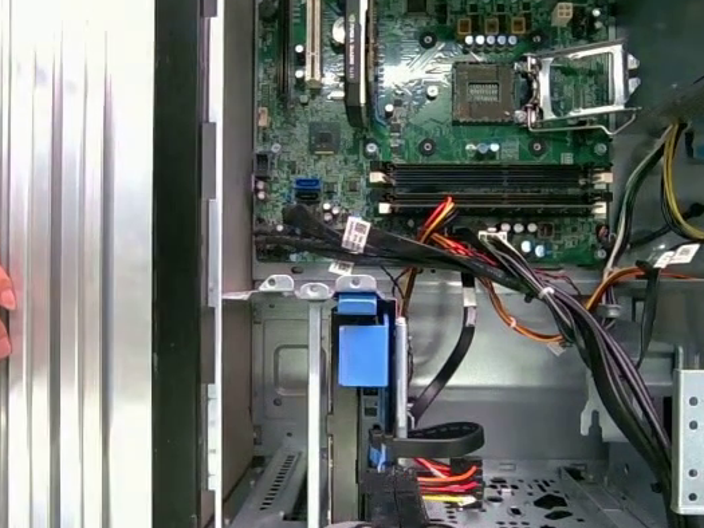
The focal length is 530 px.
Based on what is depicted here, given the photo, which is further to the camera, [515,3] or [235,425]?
[515,3]

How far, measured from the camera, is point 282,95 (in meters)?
0.371

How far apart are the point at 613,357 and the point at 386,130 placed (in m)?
0.205

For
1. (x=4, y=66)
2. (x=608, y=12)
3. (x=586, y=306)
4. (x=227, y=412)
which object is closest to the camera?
(x=227, y=412)

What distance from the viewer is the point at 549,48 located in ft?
1.204

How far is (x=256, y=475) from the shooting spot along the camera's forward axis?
365mm

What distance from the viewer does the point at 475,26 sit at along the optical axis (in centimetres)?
36.8

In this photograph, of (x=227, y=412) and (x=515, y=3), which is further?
(x=515, y=3)

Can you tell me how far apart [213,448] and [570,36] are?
0.344 metres

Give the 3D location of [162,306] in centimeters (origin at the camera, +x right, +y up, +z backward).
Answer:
(-7.6, -1.7, -21.4)

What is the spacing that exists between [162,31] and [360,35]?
122 millimetres

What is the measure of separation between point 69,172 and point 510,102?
323 mm

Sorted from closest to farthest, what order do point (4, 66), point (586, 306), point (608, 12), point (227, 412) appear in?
point (227, 412) < point (586, 306) < point (608, 12) < point (4, 66)

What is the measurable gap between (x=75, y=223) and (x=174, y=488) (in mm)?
257

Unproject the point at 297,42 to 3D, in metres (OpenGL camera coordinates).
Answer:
(-0.038, 0.152, -0.371)

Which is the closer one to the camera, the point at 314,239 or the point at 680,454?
the point at 680,454

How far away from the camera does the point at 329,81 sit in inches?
14.63

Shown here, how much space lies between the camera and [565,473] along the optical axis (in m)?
0.360

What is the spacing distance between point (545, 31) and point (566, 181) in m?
0.105

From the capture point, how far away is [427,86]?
1.217ft

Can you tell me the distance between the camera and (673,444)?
0.722 feet

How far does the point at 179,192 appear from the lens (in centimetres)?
21.6

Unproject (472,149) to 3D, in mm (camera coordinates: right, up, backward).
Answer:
(83, 79, -369)
